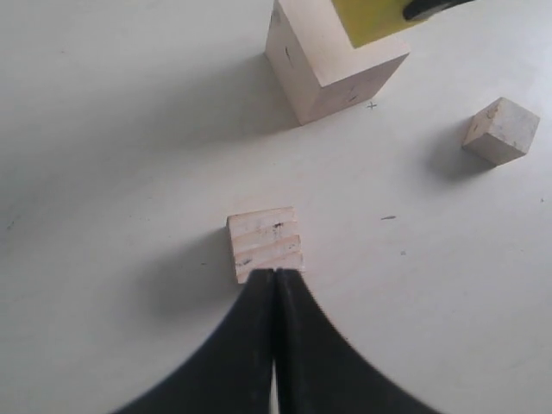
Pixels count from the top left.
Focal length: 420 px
width of the small cube at (x=503, y=129) less than 5 in?
Yes.
with the medium pale wood cube at (x=265, y=241) as reference, is the small cube at (x=503, y=129) up or down in the image
Up.
Taking the medium pale wood cube at (x=265, y=241) as the fixed target, in which direction, right or left, must the small cube at (x=503, y=129) travel within the frame?
Left.
